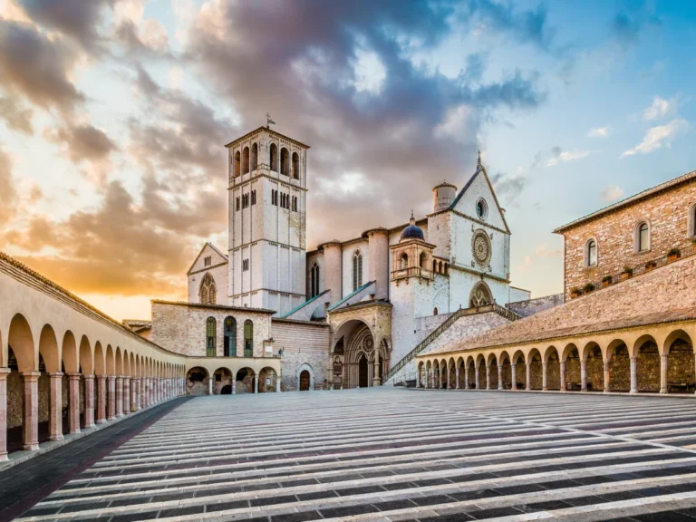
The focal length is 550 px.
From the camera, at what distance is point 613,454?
290 inches

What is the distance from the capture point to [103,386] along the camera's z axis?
17312 millimetres

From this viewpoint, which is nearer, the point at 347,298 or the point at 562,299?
the point at 562,299

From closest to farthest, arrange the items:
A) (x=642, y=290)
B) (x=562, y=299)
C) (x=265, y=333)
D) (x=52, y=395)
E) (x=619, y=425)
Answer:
(x=619, y=425) < (x=52, y=395) < (x=642, y=290) < (x=562, y=299) < (x=265, y=333)

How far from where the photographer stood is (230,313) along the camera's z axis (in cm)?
4556

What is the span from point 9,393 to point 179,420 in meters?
5.93

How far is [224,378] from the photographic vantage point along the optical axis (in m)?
45.7

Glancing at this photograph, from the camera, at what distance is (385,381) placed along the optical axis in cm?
4553

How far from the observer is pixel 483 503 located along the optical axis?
521 centimetres

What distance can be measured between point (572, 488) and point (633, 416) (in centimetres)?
778

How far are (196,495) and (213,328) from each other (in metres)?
39.3

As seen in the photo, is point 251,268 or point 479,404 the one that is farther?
point 251,268

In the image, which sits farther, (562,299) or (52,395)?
(562,299)

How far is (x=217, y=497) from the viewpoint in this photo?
5984 mm

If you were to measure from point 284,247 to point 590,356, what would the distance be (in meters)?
40.2

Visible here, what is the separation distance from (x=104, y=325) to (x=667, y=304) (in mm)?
21023

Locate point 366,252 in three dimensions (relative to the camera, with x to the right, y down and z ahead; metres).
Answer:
(1.93, -0.90, 57.03)

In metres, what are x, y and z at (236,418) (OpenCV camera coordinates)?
(-3.37, 4.73, 16.52)

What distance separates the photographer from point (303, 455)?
8641 millimetres

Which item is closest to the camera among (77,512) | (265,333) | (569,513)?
(569,513)

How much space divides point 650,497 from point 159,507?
4.82 m

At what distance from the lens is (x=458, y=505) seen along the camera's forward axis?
5.21 meters

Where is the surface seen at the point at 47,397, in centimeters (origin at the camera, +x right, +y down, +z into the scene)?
(-1051, 477, 1919)
